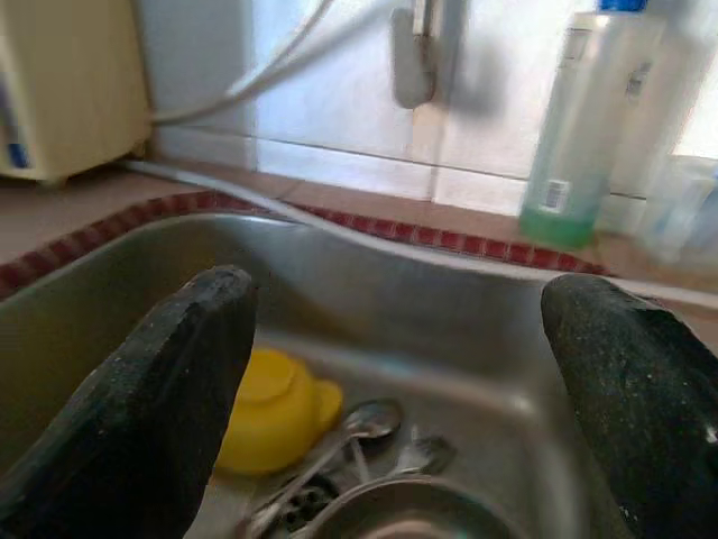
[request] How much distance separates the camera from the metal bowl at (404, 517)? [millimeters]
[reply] Around 304 millimeters
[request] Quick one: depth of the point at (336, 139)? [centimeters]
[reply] Around 45.3 centimeters
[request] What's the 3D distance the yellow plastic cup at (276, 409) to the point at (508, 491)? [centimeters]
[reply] Around 19.0 centimeters
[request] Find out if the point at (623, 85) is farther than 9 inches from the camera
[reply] Yes
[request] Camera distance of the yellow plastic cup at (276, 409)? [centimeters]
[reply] Around 34.9 centimeters
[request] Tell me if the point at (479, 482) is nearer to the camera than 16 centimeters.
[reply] No
